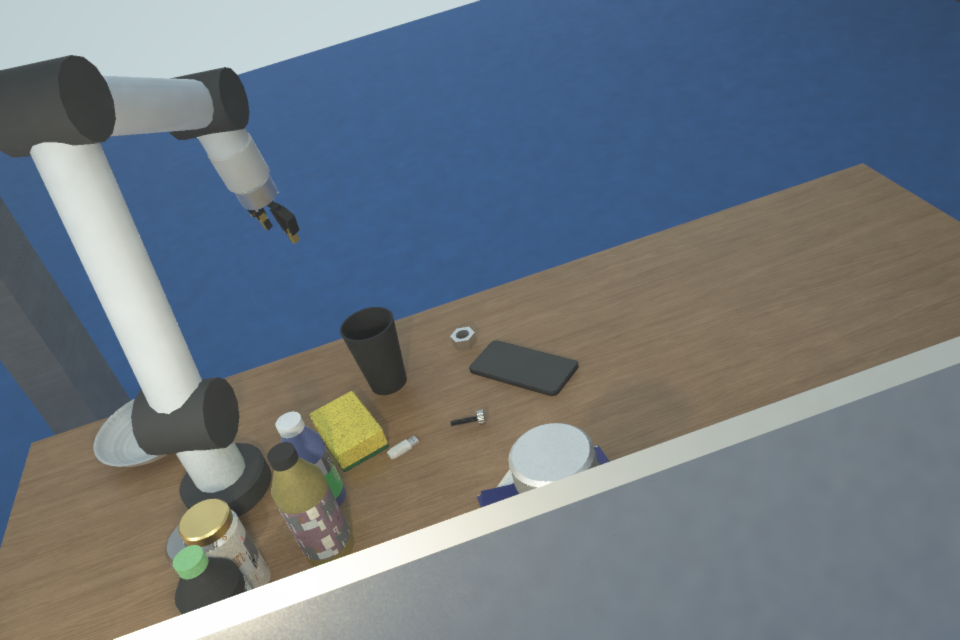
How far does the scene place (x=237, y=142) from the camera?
1171 millimetres

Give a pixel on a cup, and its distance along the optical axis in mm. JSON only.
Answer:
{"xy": [377, 349], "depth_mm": 1098}

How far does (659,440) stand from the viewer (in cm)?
97.7

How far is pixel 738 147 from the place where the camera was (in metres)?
3.007

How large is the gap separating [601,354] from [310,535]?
45.8cm

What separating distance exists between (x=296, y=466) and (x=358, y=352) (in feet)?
0.854

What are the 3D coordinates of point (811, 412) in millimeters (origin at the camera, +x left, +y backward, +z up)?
(-199, -493, -56)

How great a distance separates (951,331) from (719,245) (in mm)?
355

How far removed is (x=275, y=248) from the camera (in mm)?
3178

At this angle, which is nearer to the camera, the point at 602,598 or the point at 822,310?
the point at 602,598

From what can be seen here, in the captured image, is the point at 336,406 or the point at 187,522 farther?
the point at 336,406

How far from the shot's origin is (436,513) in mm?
964

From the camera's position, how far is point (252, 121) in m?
4.388

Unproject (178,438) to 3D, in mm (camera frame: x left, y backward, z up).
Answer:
(351, -954, -138)

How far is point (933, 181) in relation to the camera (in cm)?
256.5

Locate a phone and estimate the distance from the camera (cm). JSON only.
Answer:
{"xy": [524, 367], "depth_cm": 112.5}

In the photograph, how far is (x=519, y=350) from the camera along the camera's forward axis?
1.157 meters

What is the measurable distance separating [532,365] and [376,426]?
22.9 cm

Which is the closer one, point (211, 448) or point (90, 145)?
point (90, 145)
